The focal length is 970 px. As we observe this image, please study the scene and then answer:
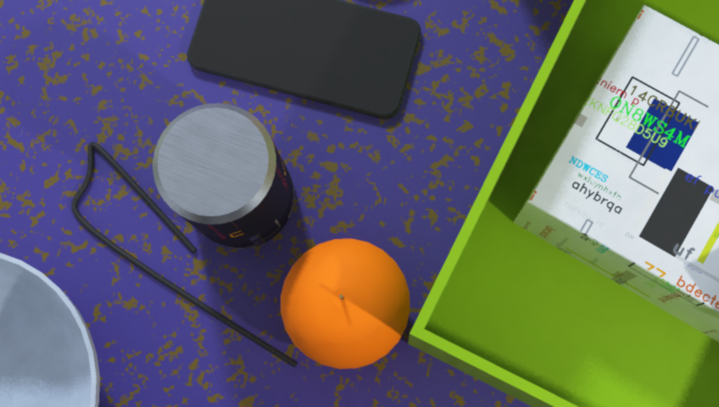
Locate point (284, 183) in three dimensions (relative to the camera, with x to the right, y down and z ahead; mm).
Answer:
(-48, -13, 616)

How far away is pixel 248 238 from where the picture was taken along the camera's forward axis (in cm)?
63.2

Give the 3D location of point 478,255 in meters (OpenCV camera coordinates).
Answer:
(0.082, 0.036, 0.661)

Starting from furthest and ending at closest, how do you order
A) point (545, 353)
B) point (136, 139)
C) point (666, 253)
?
point (136, 139) → point (545, 353) → point (666, 253)

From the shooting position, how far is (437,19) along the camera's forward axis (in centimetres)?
69.8

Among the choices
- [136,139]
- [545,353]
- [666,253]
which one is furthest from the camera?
[136,139]

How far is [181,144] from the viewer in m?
0.574

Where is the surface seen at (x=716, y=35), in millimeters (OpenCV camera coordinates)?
(252, -119, 684)

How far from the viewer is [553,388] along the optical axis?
2.108ft

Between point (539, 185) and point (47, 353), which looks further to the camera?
point (47, 353)

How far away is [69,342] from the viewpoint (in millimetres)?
646

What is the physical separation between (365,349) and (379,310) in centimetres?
2.6

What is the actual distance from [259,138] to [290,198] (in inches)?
3.45

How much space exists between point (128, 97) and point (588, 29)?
33.3 centimetres

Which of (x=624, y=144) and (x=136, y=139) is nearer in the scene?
(x=624, y=144)

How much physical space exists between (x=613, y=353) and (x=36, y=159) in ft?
1.389

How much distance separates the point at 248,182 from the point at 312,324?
9.6 centimetres

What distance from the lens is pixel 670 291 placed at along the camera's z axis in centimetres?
59.3

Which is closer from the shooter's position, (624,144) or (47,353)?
(624,144)

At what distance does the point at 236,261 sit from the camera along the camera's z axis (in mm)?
671

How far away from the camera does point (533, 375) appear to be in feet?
2.115

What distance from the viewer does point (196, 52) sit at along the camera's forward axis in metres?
0.692

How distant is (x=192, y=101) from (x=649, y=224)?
32.6 cm
